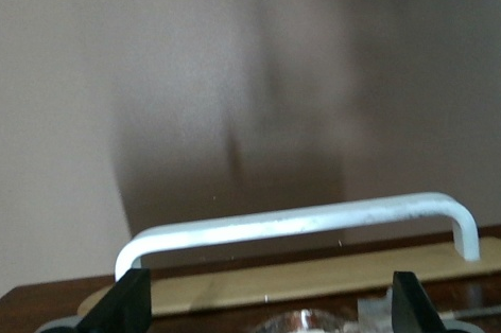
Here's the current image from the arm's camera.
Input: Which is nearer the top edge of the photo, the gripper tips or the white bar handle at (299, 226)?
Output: the white bar handle at (299, 226)
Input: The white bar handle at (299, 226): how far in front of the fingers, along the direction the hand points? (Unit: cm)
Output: 2.2 centimeters
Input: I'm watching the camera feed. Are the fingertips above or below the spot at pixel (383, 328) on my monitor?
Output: above
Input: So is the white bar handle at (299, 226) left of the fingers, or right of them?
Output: right
